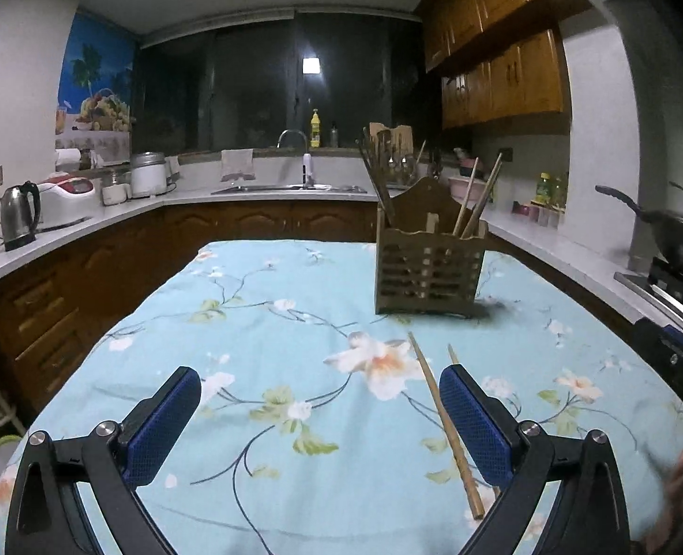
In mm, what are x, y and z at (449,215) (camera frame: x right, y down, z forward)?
(161, -91, 403)

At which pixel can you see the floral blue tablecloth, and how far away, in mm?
(285, 352), 301 mm

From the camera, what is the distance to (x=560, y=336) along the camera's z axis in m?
0.336

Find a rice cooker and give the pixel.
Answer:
[71, 197]

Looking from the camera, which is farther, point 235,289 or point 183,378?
point 235,289

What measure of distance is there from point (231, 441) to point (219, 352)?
0.123 meters

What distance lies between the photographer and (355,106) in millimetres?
1815

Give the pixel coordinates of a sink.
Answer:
(290, 188)

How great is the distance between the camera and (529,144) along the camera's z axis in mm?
1253

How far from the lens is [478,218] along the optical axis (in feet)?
1.213

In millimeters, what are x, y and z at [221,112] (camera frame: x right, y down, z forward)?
(-864, -1243, 1782)

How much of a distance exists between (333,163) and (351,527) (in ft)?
6.263

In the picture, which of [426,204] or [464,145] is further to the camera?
[464,145]

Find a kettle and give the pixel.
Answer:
(19, 216)

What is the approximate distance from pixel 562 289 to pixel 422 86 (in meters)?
1.910

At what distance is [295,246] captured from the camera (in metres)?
0.668

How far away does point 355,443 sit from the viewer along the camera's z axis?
0.643 ft

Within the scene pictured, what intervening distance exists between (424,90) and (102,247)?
7.316 ft

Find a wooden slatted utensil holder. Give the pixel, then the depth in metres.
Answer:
[428,270], 0.372 metres

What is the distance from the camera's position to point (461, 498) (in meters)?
0.145

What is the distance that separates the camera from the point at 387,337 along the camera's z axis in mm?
340

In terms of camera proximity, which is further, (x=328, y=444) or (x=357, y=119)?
(x=357, y=119)
